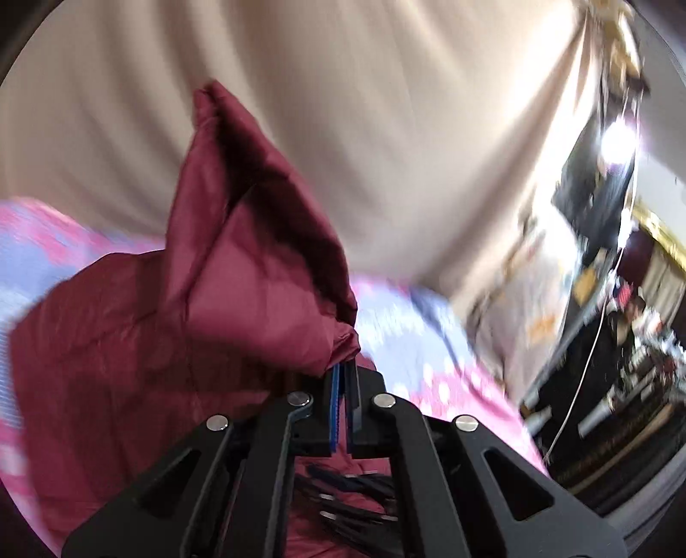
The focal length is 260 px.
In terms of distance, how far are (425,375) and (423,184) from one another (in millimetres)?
397

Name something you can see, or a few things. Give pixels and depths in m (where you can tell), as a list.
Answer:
- bright lamp (618, 141)
- maroon garment (240, 266)
- beige curtain (343, 107): 0.270 m
- white cord (592, 352)

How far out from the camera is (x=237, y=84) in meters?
0.208

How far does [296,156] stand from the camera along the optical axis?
0.315 meters

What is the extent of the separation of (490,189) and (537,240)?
0.986 ft

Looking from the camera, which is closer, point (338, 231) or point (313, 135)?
point (313, 135)

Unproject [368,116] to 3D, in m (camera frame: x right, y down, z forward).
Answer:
(0.033, -0.209, 0.290)

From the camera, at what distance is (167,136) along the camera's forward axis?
224 millimetres

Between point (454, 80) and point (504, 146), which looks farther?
point (504, 146)

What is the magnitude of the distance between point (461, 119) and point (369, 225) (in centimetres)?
25.8

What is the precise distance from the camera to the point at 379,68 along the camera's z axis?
0.237 m

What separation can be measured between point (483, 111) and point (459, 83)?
0.305 feet

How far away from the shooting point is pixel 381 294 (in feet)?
2.101

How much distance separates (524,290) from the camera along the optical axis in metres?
0.659

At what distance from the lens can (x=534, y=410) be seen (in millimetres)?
1217

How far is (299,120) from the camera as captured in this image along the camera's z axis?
27.0 centimetres

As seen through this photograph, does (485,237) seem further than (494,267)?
No

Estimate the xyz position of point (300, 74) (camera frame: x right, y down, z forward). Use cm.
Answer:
(-4.4, -22.1, 22.0)
